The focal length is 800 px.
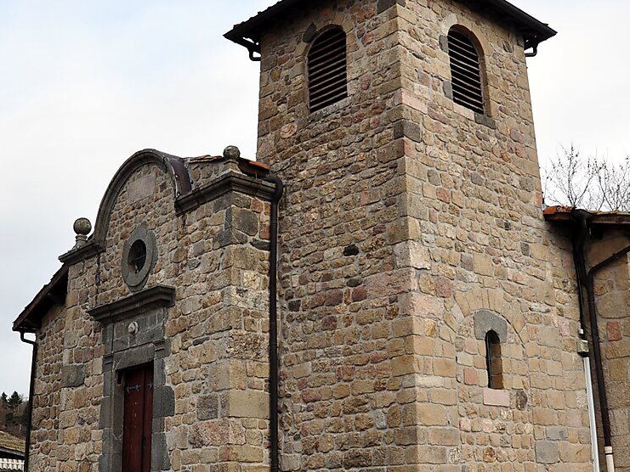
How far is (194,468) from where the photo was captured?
886 centimetres

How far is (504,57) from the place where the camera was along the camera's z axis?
10.8 metres

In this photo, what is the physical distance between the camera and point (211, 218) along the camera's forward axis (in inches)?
376

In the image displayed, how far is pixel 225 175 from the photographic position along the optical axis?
30.7 ft

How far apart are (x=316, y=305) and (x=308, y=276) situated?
0.38 m

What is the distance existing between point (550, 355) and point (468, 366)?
161 cm

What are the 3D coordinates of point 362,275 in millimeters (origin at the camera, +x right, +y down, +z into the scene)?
(521, 432, 8789)

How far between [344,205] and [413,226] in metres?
1.02

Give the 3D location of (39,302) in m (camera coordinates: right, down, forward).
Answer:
(-4.63, 1.12, 13.48)

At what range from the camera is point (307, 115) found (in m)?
10.1

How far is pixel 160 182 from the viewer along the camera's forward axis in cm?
1060

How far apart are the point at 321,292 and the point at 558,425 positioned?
3.21 m

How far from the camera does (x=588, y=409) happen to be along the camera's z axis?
9814 mm

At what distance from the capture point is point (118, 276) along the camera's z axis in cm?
1104

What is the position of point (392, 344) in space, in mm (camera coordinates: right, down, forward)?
(795, 1114, 8255)

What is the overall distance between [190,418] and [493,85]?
5652mm

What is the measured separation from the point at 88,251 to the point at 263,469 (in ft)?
15.2

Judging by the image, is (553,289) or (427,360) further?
(553,289)

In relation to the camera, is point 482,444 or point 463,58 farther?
point 463,58

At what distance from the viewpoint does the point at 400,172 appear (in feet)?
28.6

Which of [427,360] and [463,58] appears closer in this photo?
[427,360]
